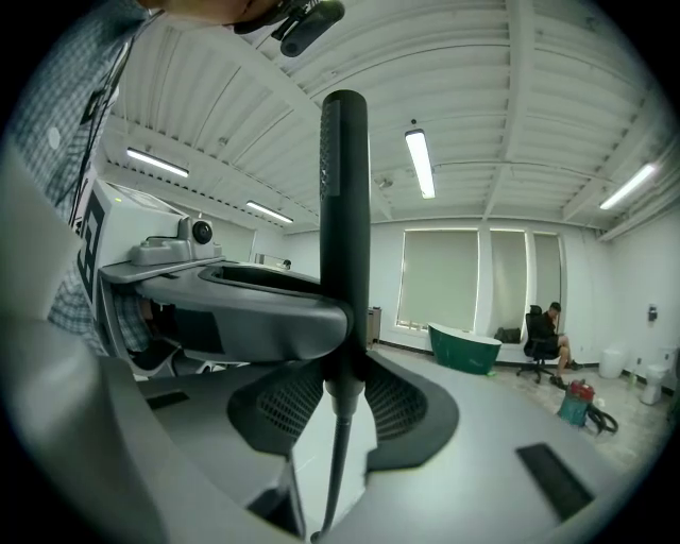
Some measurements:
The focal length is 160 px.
(1) What depth does the camera see the spot at pixel (460, 179) at in centimeters? Roughly is fine.
Solution: 190 cm
(2) Going by depth from the camera, is the spot at pixel (428, 344) the nearer one relative to the spot at pixel (383, 258)? Return a boolean.
Solution: True
(3) The spot at pixel (419, 211) or the spot at pixel (411, 149), farther from camera?
Solution: The spot at pixel (419, 211)
